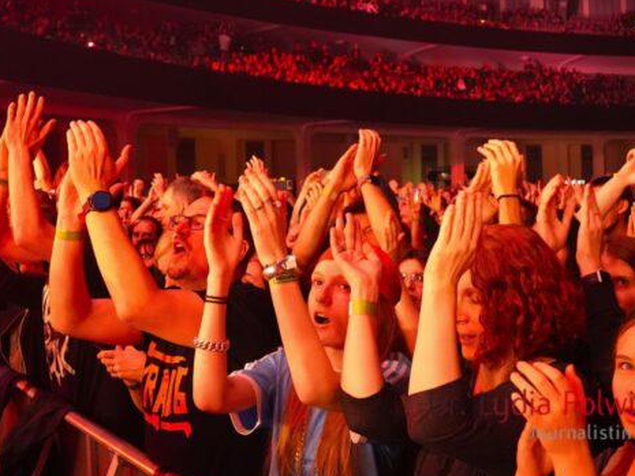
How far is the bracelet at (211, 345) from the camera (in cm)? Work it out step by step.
Edges: (193, 343), (230, 346)
Physical span ≈ 6.8 cm
Apparent span = √((230 − 193)² + (346 − 343)²) = 37 px
Focal length ≈ 790 px
Distance from the camera = focal length × physical span ÷ apparent span = 790 × 6.8 ÷ 37 = 145.2 cm
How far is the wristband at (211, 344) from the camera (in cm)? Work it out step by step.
Edges: (193, 343), (230, 346)
Physical span ≈ 6.8 cm
Apparent span = √((230 − 193)² + (346 − 343)²) = 37 px
Distance from the camera = focal length × physical span ÷ apparent span = 790 × 6.8 ÷ 37 = 145.2 cm
